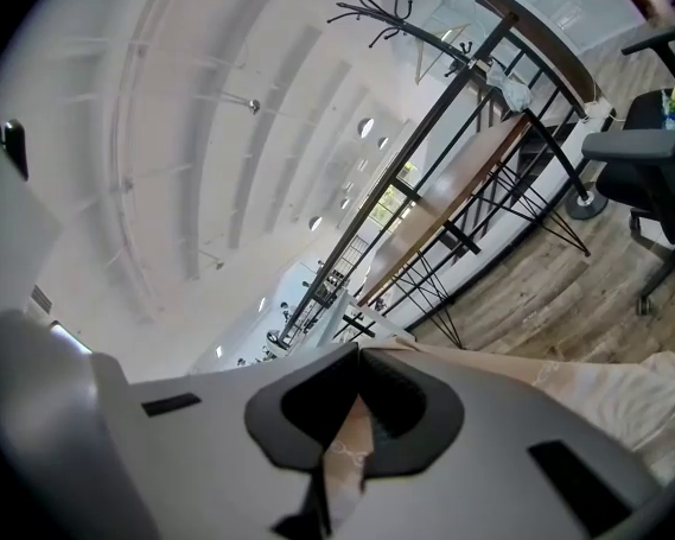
depth at the surface at (508, 133) ... 304 millimetres
the surface at (224, 128) z-depth ... 2204 millimetres
the surface at (303, 158) ↔ the surface at (224, 128) distance ... 2427 millimetres
depth at the surface at (522, 305) ... 665 millimetres
